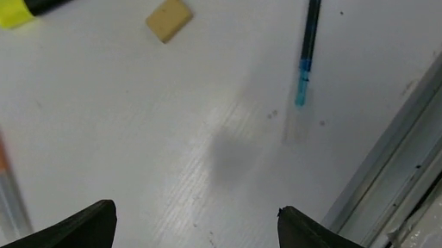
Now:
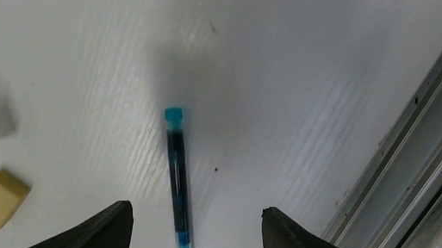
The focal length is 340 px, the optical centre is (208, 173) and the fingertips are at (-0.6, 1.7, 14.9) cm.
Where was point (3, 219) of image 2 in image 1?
[169, 30]
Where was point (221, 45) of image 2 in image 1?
out of view
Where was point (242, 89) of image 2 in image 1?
out of view
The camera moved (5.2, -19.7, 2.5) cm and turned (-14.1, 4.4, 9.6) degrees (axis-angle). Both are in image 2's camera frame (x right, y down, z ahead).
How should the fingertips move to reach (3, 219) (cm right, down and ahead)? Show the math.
In image 1: (169, 30)
Lens distortion: small
Without the rotation = (169, 30) rotated by (14.1, -4.4, -9.6) degrees = (99, -72)
Parallax in y = -72 − 219 = -291 px
Pixels from centre = -72 − 173 = -245 px
Depth = (focal length × move down − pixels from centre × move ahead) / parallax = (340 × (-19.7) − (-245) × 2.5) / (-291) = (-6698 − (-612.5)) / (-291) = -6085.5 / (-291) = 20.9 cm
Right of the camera ≈ -12.8 cm
Down from the camera ≈ 2.8 cm
Offset = (right, down, depth) − fingertips = (-12.8, 2.8, 20.9) − (-0.6, 1.7, 14.9) = (-12.2, 1.1, 6.0) cm
Would the fingertips close on that exact spot? no
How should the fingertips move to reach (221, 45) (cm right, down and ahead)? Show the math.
In image 1: out of view, so can't triangulate
Depth ≈ 17.0 cm
Right of the camera = (x − centre x) × depth / focal length = (221 − 208) × 17.0 / 340 = 0.7 cm
Down from the camera = (y − centre y) × depth / focal length = (45 − 173) × 17.0 / 340 = -6.4 cm
Offset = (right, down, depth) − fingertips = (0.7, -6.4, 17.0) − (-0.6, 1.7, 14.9) = (1.3, -8.1, 2.1) cm
Would the fingertips close on that exact spot? no
